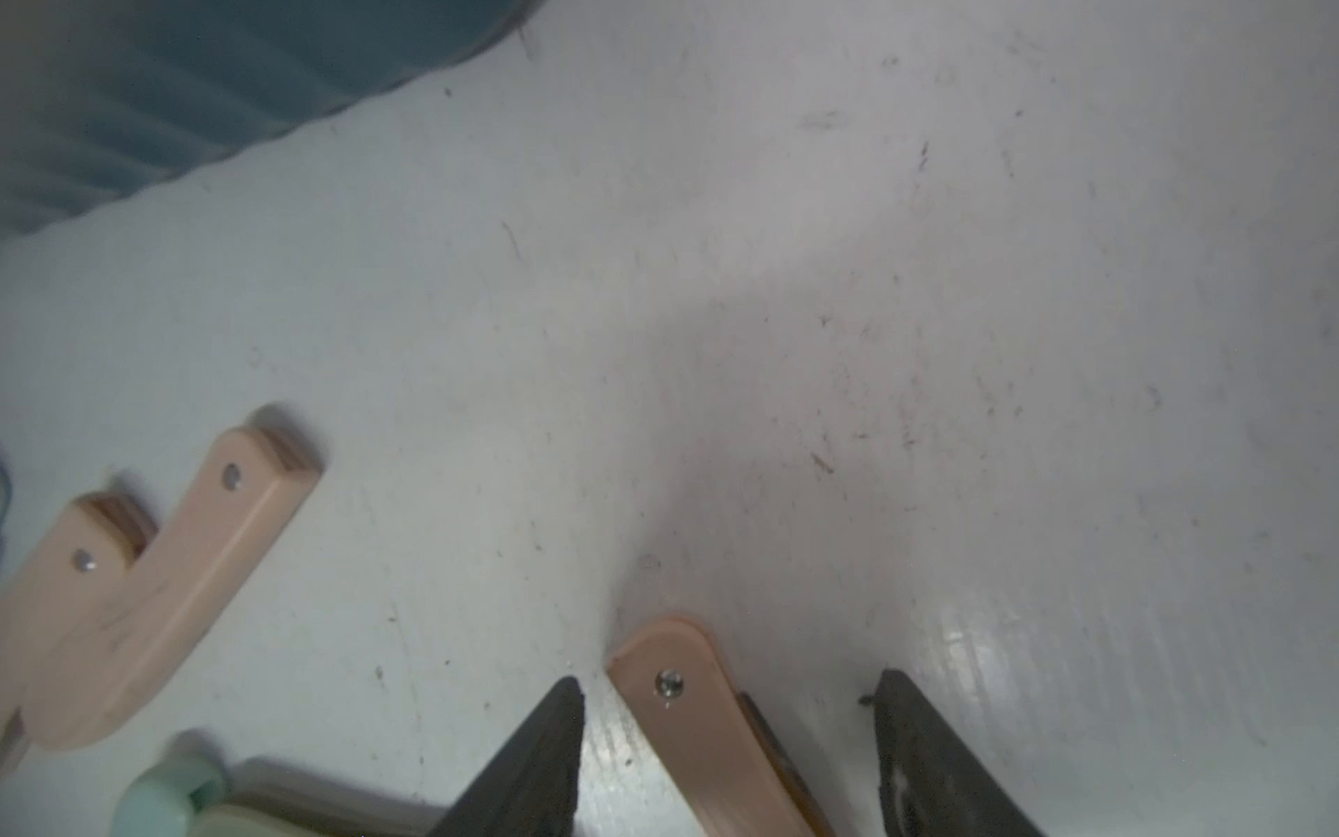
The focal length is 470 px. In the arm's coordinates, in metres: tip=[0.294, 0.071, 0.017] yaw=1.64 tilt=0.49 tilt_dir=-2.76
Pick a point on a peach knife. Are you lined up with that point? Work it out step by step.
Peach knife: at (697, 718)
Where the gripper would land: (711, 701)
Gap right in the picture ≈ -0.002 m
Gap up in the picture ≈ -0.002 m
Picture right, in the arm's axes = (cos(yaw), sin(yaw)) = (cos(1.64), sin(1.64)) = (-0.069, 0.998)
Picture up, in the arm's axes = (-sin(yaw), cos(yaw)) = (-0.998, -0.069)
Move = gap right × picture right + gap up × picture up = -0.002 × (-0.069, 0.998) + (-0.002) × (-0.998, -0.069) = (0.002, -0.002) m
New position = tip + move = (0.294, 0.071) + (0.002, -0.002) = (0.296, 0.069) m
Length of the move = √(0.002² + (-0.002)²) = 0.003 m
Lined up (within 0.02 m)? 0.003 < 0.02, so yes
